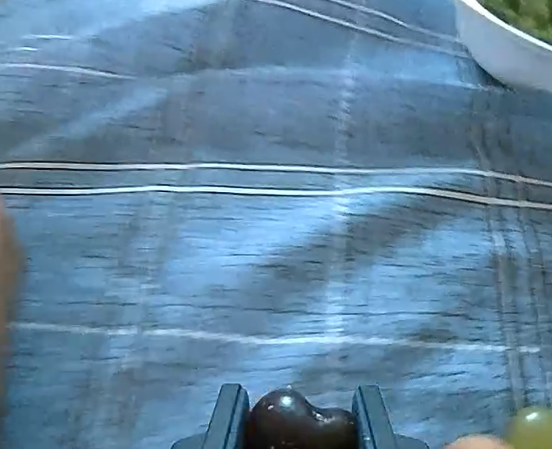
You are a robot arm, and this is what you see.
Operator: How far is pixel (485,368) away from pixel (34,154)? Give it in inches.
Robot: roughly 9 inches
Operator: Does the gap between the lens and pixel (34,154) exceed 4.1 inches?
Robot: yes
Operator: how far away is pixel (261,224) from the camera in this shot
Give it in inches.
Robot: roughly 8 inches
